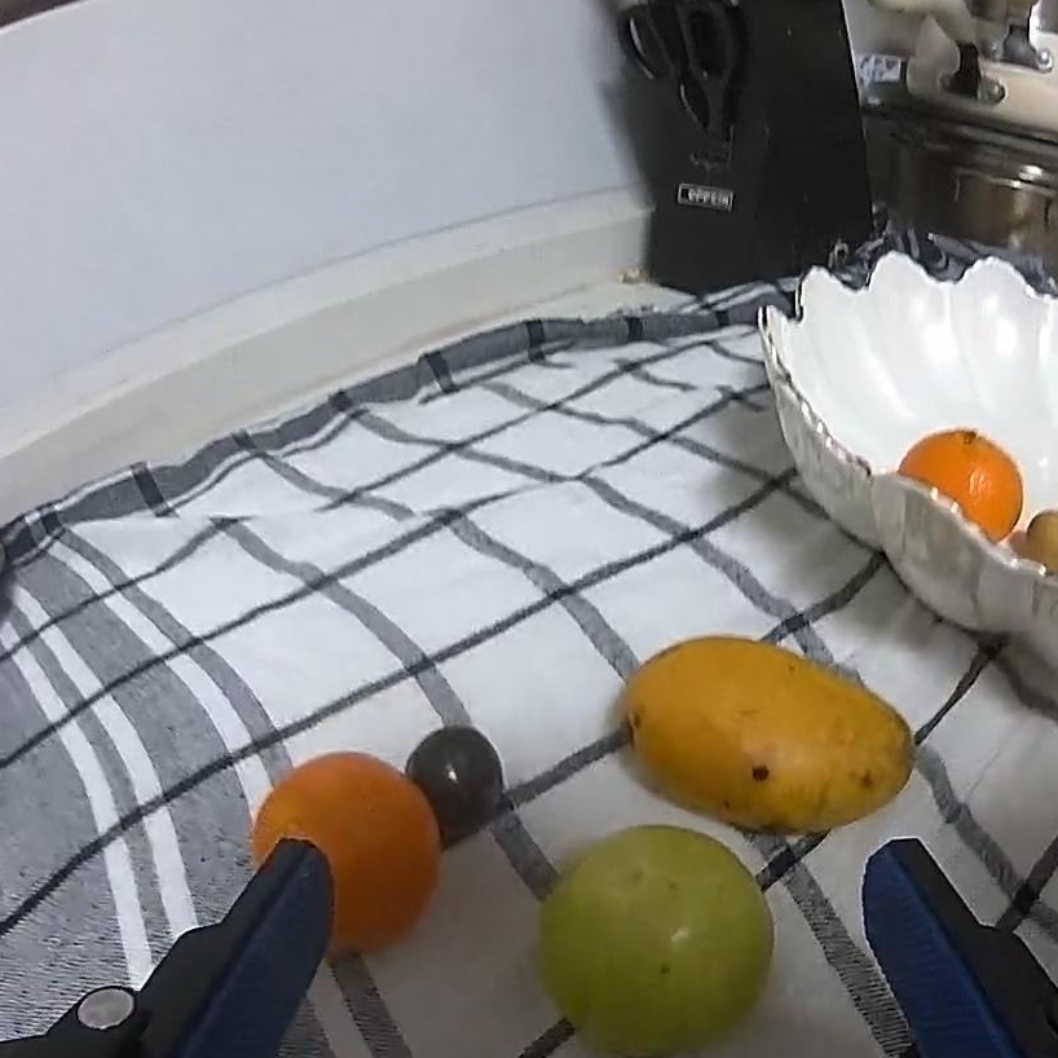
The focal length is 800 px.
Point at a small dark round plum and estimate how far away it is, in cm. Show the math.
Location: (455, 787)
Edge pixels: (432, 732), (485, 825)
Size in the image = √((485 − 432)² + (825 − 732)²) = 107 px
Real size ≈ 2.8 cm
Depth = focal length × real size ÷ size in the image = 800 × 2.8 ÷ 107 = 20.9 cm
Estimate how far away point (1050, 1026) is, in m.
0.07
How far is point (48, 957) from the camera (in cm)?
16.9
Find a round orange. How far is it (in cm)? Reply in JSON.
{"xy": [352, 847], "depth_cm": 16.2}
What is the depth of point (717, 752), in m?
0.18
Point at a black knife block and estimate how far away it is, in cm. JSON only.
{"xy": [757, 127], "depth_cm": 39.8}
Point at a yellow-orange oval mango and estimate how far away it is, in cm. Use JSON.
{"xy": [770, 735], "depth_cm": 18.3}
